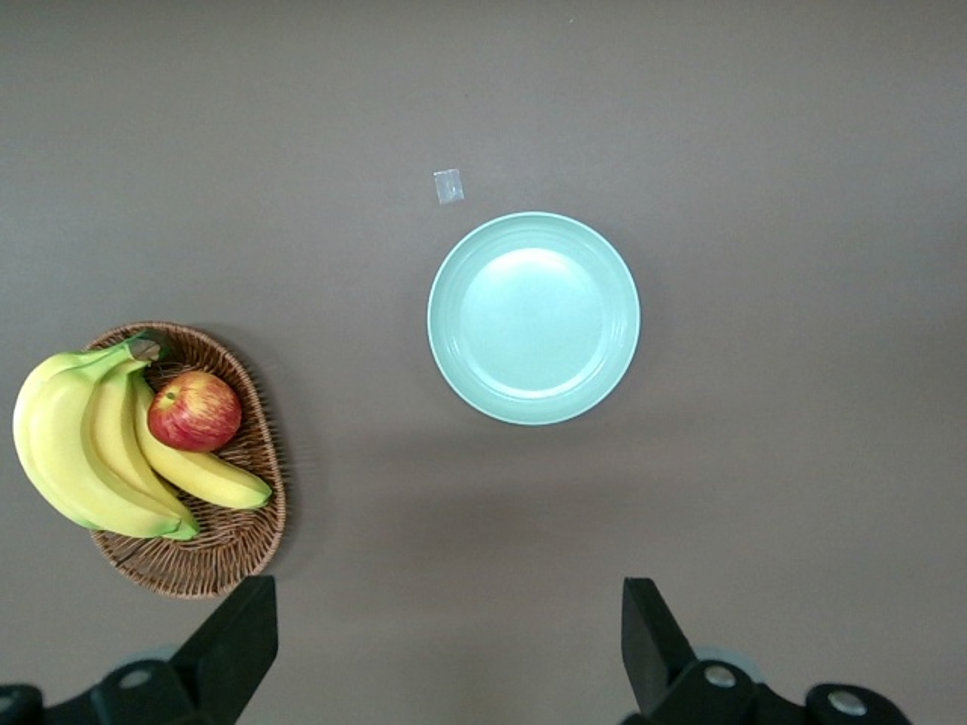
Input: Using the camera axes x forward, y right, z down, what are the x, y, z coordinates of the red-yellow apple in millimeters?
Output: (529, -264, 39)
